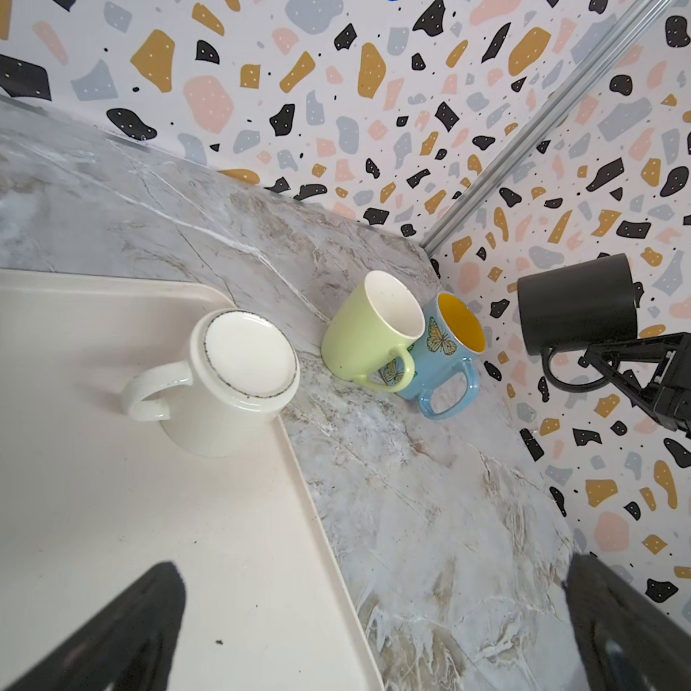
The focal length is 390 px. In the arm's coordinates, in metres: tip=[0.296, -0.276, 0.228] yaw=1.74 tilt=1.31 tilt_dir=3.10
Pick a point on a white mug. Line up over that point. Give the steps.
White mug: at (239, 384)
Spot straight below the gripper: (143, 679)
Error right in the image ≈ -0.016 m, after correcting for the viewing angle (in raw pixels, the point is right of the landing spot)
Error up in the image ≈ 0.137 m
Image right, in the arm's axes = (cos(yaw), sin(yaw)) = (cos(1.74), sin(1.74)) = (-0.168, 0.986)
Image up, in the arm's axes = (-sin(yaw), cos(yaw)) = (-0.986, -0.168)
Move = error right · image right + error up · image up = -0.016 · (-0.168, 0.986) + 0.137 · (-0.986, -0.168) = (-0.132, -0.039) m
New position = tip + move = (0.296, -0.276) + (-0.132, -0.039) = (0.164, -0.315) m
Distance to move = √((-0.132)² + (-0.039)²) = 0.138 m
Lined up before moving (within 0.02 m)? 0.138 ≥ 0.02, so no
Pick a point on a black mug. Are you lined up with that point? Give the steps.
Black mug: at (576, 312)
Spot straight below the gripper: (143, 679)
Error right in the image ≈ 0.218 m
Error up in the image ≈ 0.245 m
Image right, in the arm's axes = (cos(yaw), sin(yaw)) = (cos(1.74), sin(1.74)) = (-0.168, 0.986)
Image up, in the arm's axes = (-sin(yaw), cos(yaw)) = (-0.986, -0.168)
Move = error right · image right + error up · image up = 0.218 · (-0.168, 0.986) + 0.245 · (-0.986, -0.168) = (-0.278, 0.174) m
New position = tip + move = (0.296, -0.276) + (-0.278, 0.174) = (0.018, -0.102) m
Distance to move = √((-0.278)² + 0.174²) = 0.328 m
Lined up (within 0.02 m)? 0.328 ≥ 0.02, so no
